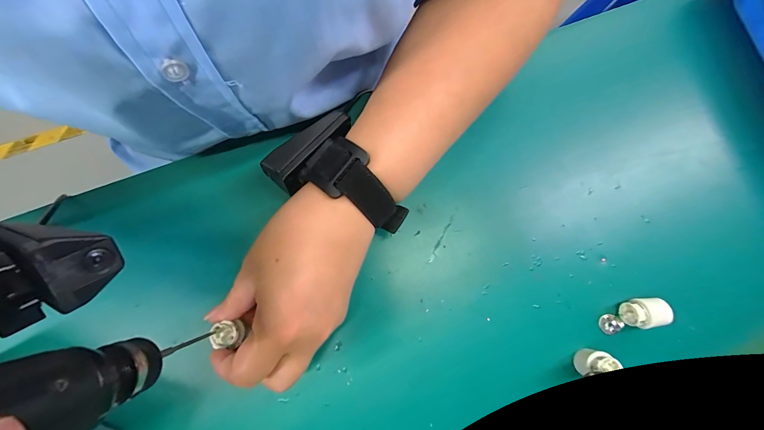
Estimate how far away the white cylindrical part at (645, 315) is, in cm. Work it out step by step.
Endpoints: (618, 314), (673, 312)
True span ≈ 4.2 cm
Span in pixels = √((673 - 618)² + (314 - 312)²) = 55 px
Focal length ≈ 320 px
Distance from the camera = focal length × true span / span in pixels = 320 × 4.2 / 55 = 24.4 cm
